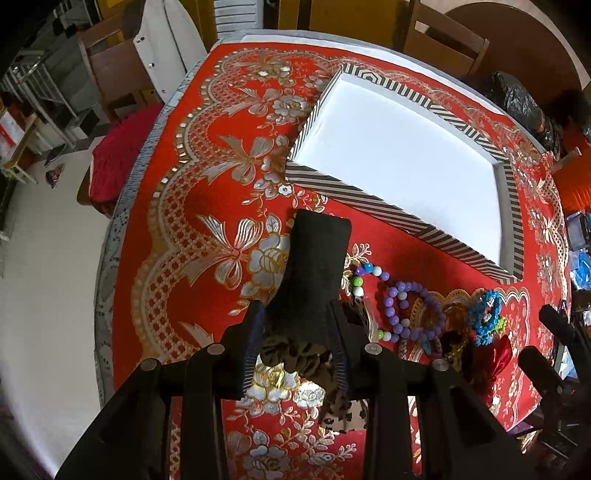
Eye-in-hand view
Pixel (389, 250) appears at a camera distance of 22cm.
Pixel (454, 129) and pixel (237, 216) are 36cm apart.
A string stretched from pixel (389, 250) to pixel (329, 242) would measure 7cm.
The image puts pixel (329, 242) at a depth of 19cm.
